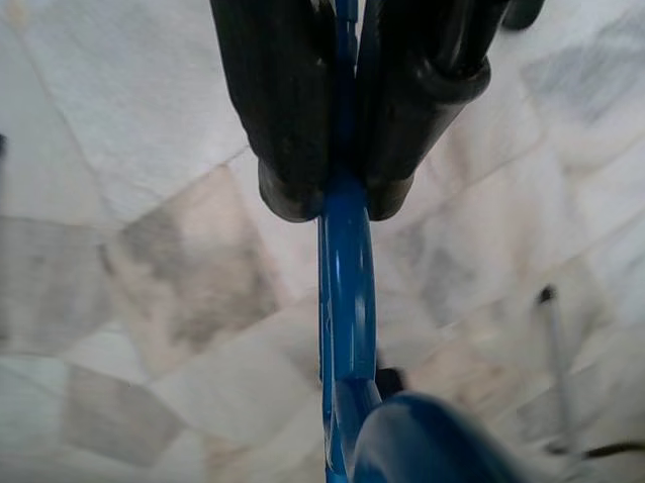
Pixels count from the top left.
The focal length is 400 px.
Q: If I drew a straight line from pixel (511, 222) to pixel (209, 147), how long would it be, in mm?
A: About 577 millimeters
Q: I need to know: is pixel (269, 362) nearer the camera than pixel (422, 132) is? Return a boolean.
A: False
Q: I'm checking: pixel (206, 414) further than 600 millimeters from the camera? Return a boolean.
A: True
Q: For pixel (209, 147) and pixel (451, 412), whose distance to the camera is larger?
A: Pixel (209, 147)
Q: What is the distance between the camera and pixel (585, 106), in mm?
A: About 684 millimeters
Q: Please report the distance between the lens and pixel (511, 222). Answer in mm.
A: About 774 millimeters
